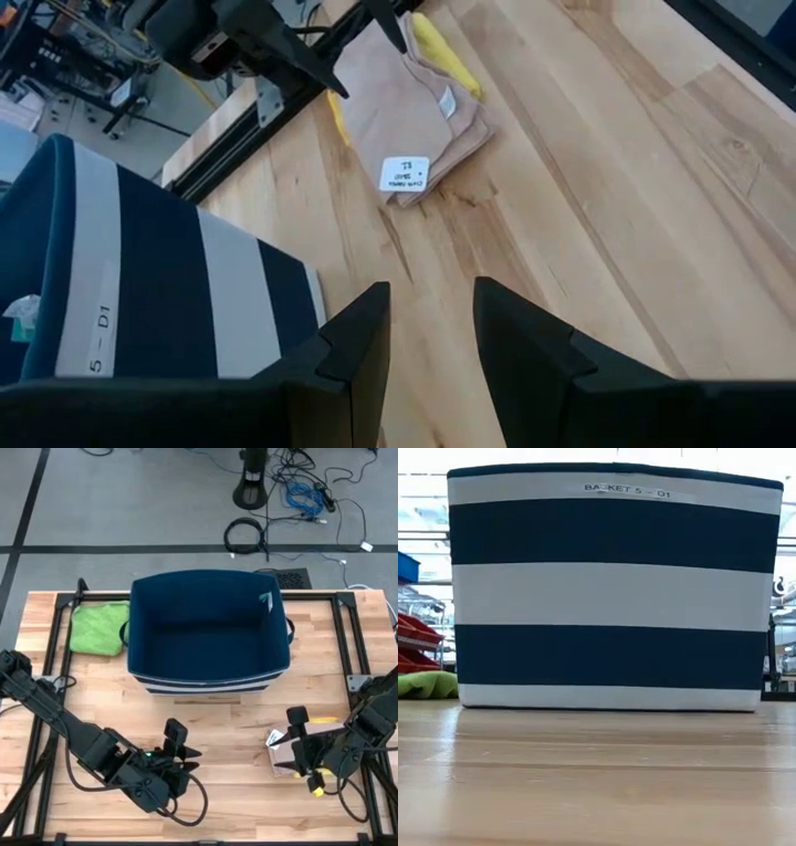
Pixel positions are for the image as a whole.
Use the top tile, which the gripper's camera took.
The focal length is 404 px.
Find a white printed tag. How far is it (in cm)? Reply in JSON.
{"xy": [404, 174], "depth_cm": 39.2}
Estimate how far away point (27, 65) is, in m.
3.383
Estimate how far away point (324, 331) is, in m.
0.072
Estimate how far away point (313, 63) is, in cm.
24.5
